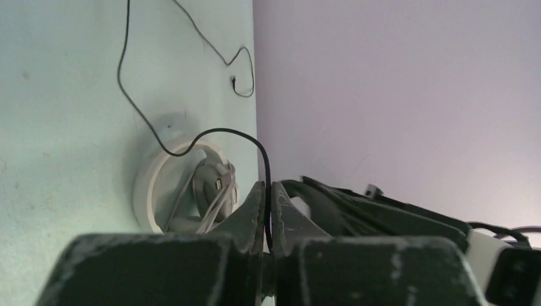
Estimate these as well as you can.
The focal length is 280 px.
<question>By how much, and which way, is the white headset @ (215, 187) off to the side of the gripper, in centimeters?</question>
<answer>left 9</answer>
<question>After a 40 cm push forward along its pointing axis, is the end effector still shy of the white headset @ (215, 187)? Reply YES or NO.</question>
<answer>NO</answer>
